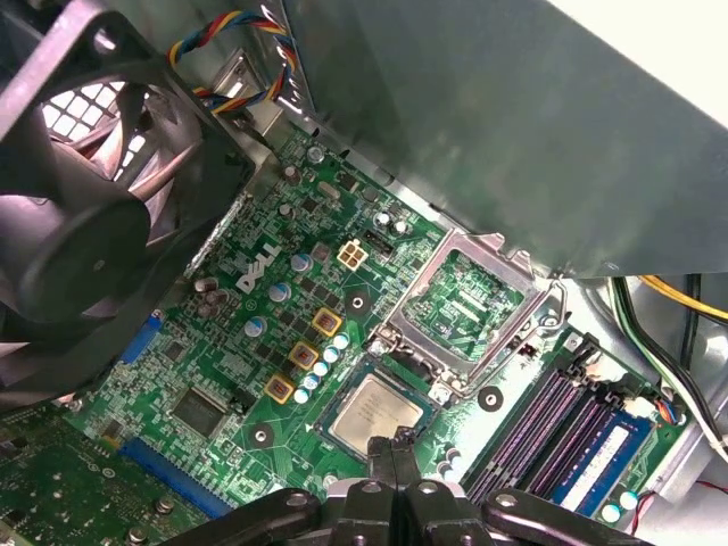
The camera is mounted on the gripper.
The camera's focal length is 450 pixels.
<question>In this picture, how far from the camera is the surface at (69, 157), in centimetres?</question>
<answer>about 10.5 centimetres</answer>
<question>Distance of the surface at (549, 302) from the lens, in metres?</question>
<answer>about 0.211 metres</answer>
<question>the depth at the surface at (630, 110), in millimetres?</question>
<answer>about 75 millimetres</answer>
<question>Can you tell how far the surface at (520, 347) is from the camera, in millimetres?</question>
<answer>about 191 millimetres</answer>
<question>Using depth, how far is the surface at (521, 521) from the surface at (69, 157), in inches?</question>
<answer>about 5.0 inches</answer>
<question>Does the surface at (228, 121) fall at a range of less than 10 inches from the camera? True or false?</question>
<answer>true</answer>
